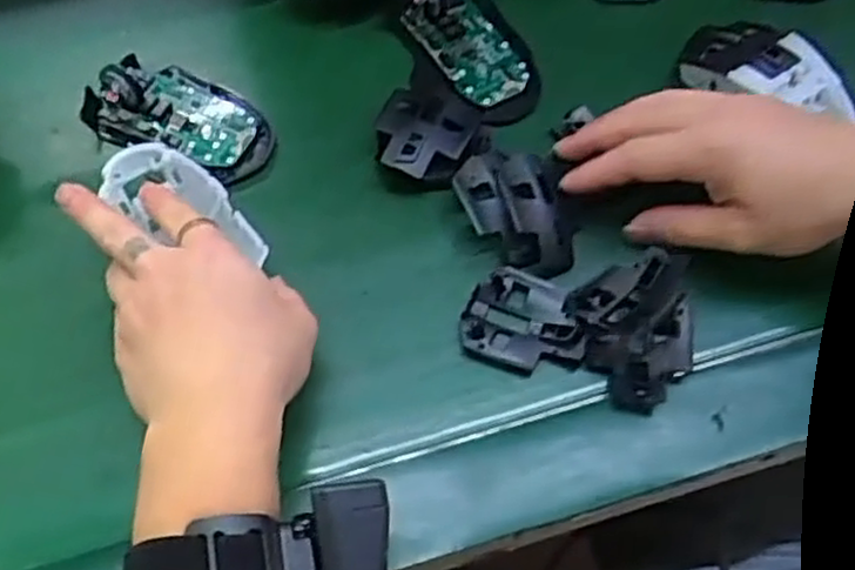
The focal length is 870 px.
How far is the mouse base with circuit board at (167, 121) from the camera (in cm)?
52.0
